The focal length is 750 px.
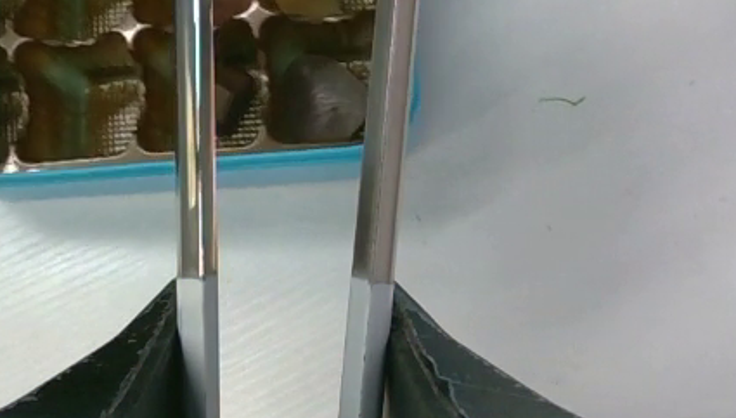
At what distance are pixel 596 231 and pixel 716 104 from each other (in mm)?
68

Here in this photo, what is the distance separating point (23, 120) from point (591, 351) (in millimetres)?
219

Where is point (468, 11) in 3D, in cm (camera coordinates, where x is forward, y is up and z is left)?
(30.5, 7.9, -3.9)

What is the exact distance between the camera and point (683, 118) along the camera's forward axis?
0.296m

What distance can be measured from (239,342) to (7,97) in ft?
0.400

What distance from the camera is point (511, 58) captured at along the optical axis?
0.301 m

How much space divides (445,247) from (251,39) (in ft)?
0.346

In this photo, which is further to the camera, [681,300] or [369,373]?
[681,300]

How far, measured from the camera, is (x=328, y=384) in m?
0.277

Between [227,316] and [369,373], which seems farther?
[227,316]

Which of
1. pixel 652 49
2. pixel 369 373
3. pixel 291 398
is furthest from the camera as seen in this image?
pixel 652 49

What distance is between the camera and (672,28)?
0.303 m

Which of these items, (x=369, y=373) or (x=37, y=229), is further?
(x=37, y=229)

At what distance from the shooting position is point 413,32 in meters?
0.117

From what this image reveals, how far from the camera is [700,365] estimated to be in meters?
0.279

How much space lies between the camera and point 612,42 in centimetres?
30.2

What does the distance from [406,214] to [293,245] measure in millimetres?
45

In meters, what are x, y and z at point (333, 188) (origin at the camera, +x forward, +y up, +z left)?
(0.291, 0.008, 0.014)

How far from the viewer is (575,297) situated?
284mm

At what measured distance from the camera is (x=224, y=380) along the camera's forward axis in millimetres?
277

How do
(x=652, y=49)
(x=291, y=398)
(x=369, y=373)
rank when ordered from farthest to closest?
(x=652, y=49) → (x=291, y=398) → (x=369, y=373)

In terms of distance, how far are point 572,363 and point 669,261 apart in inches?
2.05

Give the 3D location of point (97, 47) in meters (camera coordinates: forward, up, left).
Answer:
(0.267, 0.059, 0.100)
